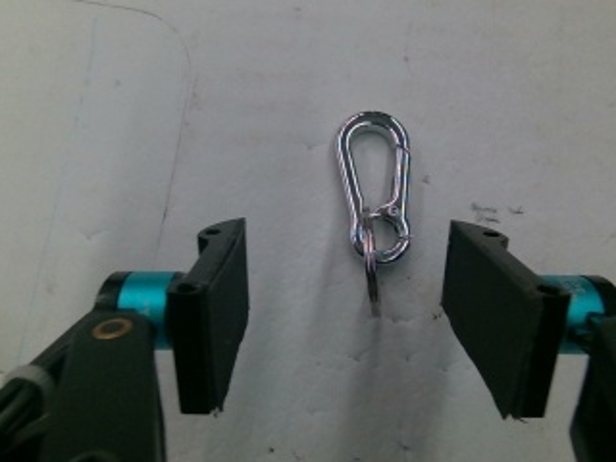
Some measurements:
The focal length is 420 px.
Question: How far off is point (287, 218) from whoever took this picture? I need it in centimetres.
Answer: about 13.2 centimetres

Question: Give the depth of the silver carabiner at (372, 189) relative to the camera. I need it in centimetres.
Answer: about 13.3 centimetres

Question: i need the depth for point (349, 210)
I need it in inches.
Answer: about 5.2 inches

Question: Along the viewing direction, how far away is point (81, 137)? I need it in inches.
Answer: about 5.4 inches

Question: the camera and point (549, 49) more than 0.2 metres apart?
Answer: no

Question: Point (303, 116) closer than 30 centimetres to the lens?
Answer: yes

